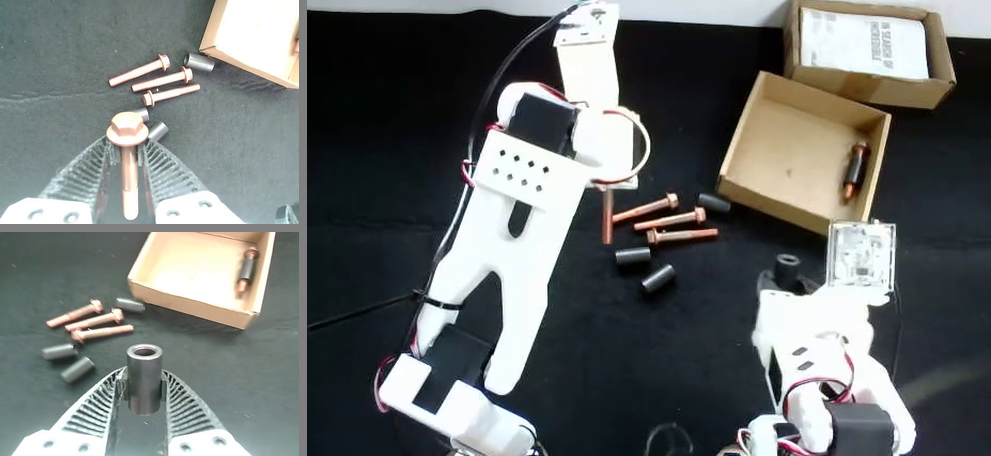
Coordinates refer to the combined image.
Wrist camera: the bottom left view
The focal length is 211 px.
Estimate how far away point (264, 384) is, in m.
0.24
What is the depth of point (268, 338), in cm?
26.4
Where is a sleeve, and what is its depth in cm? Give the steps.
Pixel: (145, 367)
Edges: (145, 344), (145, 415)
Size in pixels = 415 - 344 = 71 px
Actual size ≈ 4.1 cm
Distance from the camera = focal length × actual size / size in pixels = 211 × 4.1 / 71 = 12.2 cm
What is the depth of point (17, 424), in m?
0.25
